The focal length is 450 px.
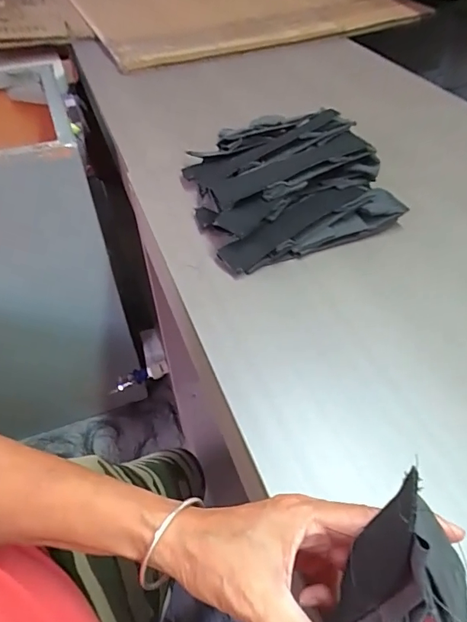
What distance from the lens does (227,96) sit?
1136mm

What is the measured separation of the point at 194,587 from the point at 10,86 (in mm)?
1107

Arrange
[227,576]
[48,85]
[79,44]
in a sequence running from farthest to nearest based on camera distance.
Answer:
[79,44]
[48,85]
[227,576]

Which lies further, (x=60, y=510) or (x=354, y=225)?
(x=354, y=225)

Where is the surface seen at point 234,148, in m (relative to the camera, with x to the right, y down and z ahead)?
(0.001, -0.222, 0.620)

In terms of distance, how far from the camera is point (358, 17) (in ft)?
3.442

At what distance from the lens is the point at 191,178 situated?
611 millimetres

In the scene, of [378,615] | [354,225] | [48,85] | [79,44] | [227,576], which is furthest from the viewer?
[79,44]

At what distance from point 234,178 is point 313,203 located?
98mm

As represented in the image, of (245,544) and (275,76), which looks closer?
(245,544)

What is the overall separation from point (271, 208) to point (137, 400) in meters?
0.880

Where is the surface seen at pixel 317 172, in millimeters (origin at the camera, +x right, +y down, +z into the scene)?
(96, -157, 515)

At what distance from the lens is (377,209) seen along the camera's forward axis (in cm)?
52.6

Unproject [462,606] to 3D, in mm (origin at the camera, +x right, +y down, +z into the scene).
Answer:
(102, 132, 203)

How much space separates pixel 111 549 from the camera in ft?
0.873

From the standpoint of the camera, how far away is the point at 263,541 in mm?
242

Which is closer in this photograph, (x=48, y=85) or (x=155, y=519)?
(x=155, y=519)

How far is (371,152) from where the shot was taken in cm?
53.3

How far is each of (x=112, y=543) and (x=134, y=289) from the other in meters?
0.966

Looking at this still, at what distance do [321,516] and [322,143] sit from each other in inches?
17.16

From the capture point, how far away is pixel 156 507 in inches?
10.68

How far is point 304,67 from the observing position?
3.458 ft

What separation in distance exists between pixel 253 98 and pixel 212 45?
158 millimetres
